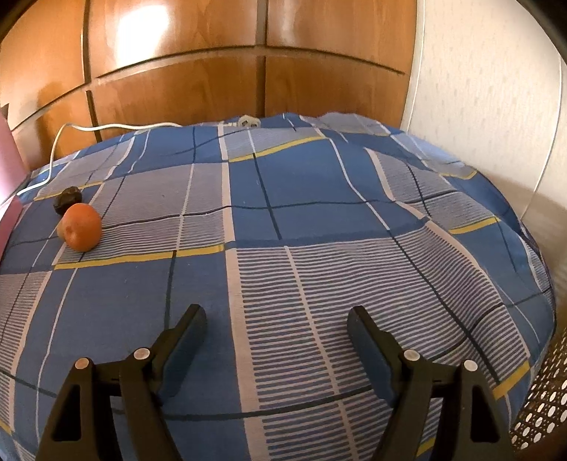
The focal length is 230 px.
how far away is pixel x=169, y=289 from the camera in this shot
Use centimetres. About 12.4 centimetres.
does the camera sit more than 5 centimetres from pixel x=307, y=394 yep
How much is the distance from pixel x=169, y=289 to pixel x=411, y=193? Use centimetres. I get 25.1 centimetres.
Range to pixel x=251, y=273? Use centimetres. Somewhere near 13.9 centimetres.
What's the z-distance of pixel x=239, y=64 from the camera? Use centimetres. Close to 37.3 centimetres.
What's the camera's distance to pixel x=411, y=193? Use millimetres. About 226 millimetres.
